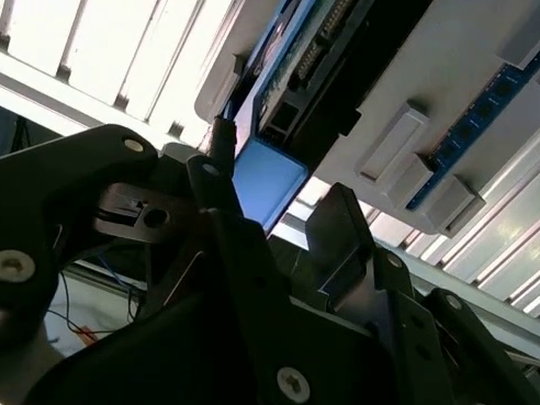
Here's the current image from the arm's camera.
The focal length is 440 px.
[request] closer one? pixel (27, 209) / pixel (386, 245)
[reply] Pixel (27, 209)
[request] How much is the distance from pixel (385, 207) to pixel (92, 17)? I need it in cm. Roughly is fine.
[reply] 23 cm
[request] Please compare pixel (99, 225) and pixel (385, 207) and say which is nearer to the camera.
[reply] Pixel (99, 225)
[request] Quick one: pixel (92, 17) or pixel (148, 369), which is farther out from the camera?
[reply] Pixel (92, 17)
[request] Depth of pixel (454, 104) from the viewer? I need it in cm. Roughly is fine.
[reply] 28 cm
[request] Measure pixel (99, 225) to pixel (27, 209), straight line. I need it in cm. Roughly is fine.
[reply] 3 cm
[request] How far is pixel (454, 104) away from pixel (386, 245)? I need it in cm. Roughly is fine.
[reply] 12 cm
